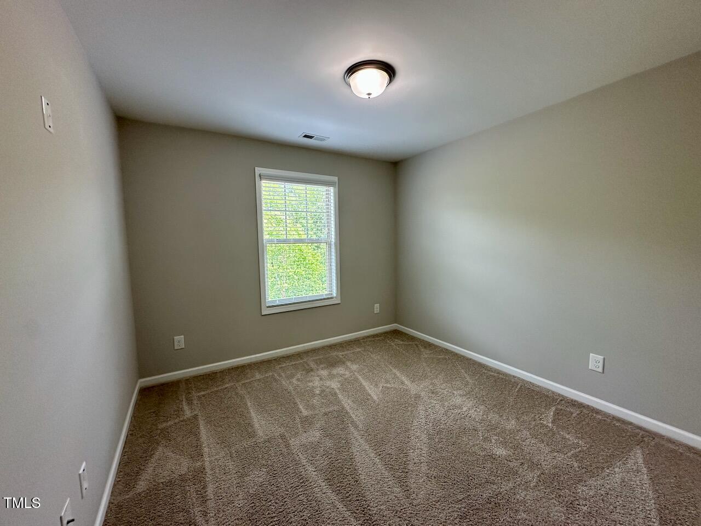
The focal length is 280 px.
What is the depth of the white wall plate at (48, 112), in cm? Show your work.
Opposite edges: (45, 97), (49, 131)
True size ≈ 12.9 cm
Size in the image = √((49 − 45)² + (131 − 97)²) = 34 px
Distance = focal length × true size / size in the image = 280 × 12.9 / 34 = 106.2 cm
